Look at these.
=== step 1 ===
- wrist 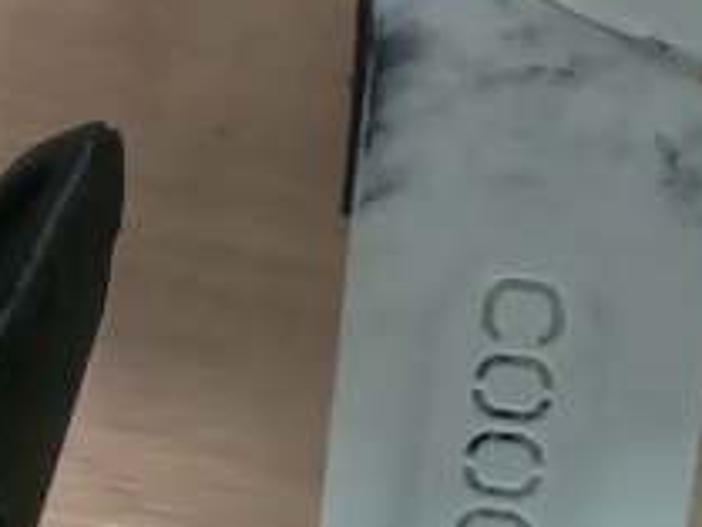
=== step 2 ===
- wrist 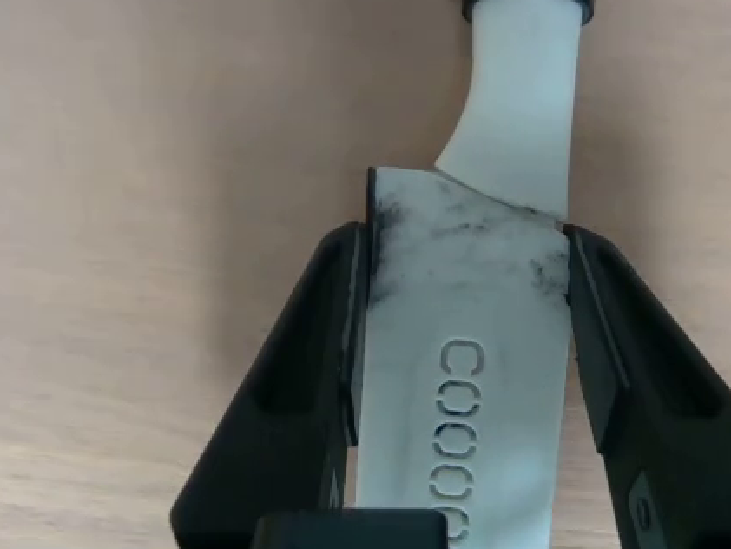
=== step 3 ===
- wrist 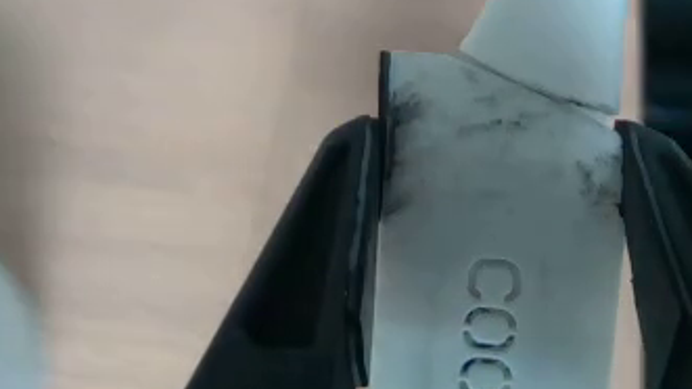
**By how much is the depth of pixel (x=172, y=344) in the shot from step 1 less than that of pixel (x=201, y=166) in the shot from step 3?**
25.0 cm

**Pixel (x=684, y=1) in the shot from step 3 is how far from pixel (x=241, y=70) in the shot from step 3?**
28.1 cm

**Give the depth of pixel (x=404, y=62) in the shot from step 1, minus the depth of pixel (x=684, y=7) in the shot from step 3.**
-27.5 cm

